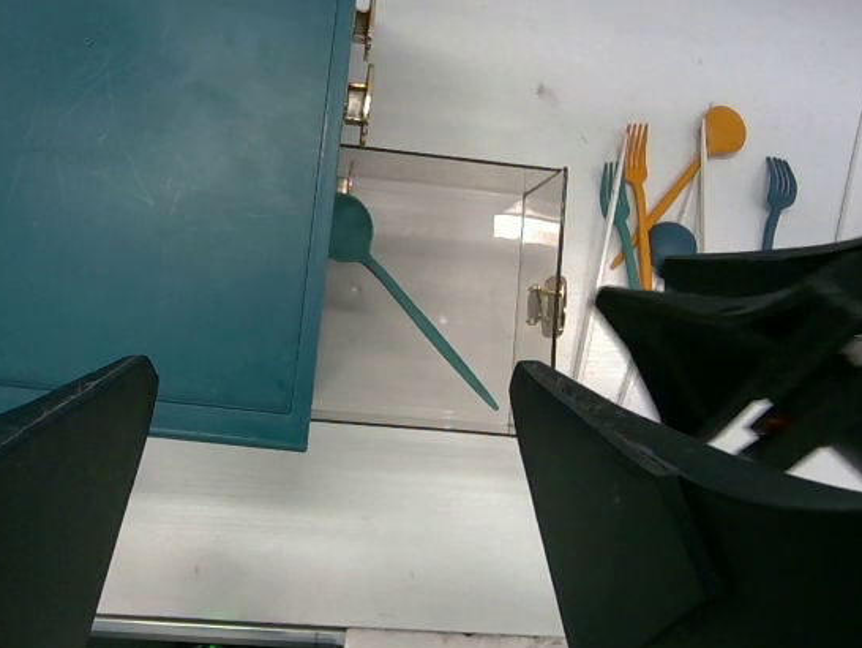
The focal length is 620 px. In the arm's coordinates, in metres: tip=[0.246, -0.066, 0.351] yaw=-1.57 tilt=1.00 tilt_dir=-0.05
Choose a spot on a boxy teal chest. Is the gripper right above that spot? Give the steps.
Boxy teal chest: at (93, 149)
Where the gripper would land: (320, 372)
Error right in the image ≈ -0.097 m
Error up in the image ≈ 0.092 m
Image right, in the arm's axes = (cos(yaw), sin(yaw)) = (cos(-1.57), sin(-1.57)) = (0.001, -1.000)
Image up, in the arm's axes = (-sin(yaw), cos(yaw)) = (1.000, 0.001)
Move = error right * image right + error up * image up = -0.097 * (0.001, -1.000) + 0.092 * (1.000, 0.001) = (0.092, 0.097) m
New position = tip + move = (0.246, -0.066) + (0.092, 0.097) = (0.338, 0.031) m
Distance to move = sqrt(0.092^2 + 0.097^2) = 0.134 m
Lined up (within 0.02 m)? 0.134 >= 0.02, so no
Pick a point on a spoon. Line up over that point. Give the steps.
Spoon: at (417, 315)
Where the gripper would land: (320, 372)
Error right in the image ≈ 0.082 m
Error up in the image ≈ 0.046 m
Image right, in the arm's axes = (cos(yaw), sin(yaw)) = (cos(-1.57), sin(-1.57)) = (0.001, -1.000)
Image up, in the arm's axes = (-sin(yaw), cos(yaw)) = (1.000, 0.001)
Move = error right * image right + error up * image up = 0.082 * (0.001, -1.000) + 0.046 * (1.000, 0.001) = (0.046, -0.082) m
New position = tip + move = (0.246, -0.066) + (0.046, -0.082) = (0.292, -0.148) m
Distance to move = sqrt(0.046^2 + (-0.082)^2) = 0.094 m
Already lined up (within 0.02 m)? 0.094 >= 0.02, so no
